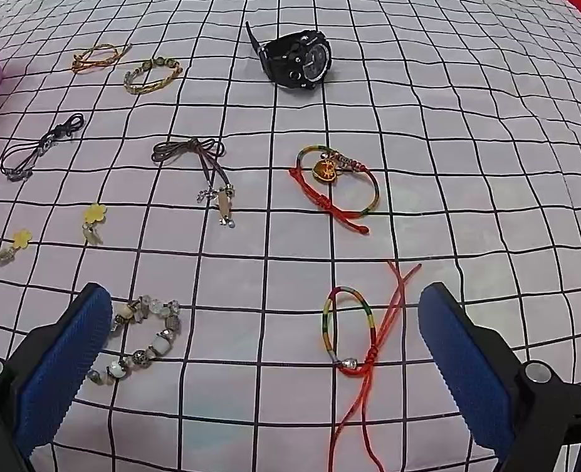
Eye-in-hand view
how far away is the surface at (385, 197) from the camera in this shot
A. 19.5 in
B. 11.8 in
B. 11.8 in
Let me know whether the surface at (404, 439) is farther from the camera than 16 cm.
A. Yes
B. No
A. Yes
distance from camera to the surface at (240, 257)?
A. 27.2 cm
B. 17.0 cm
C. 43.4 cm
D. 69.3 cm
A. 27.2 cm
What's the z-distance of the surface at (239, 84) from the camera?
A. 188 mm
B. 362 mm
B. 362 mm
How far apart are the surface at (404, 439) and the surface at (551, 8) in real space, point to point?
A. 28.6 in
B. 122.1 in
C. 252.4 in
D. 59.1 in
A. 28.6 in
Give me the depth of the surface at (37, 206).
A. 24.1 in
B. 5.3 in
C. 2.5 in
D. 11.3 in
D. 11.3 in
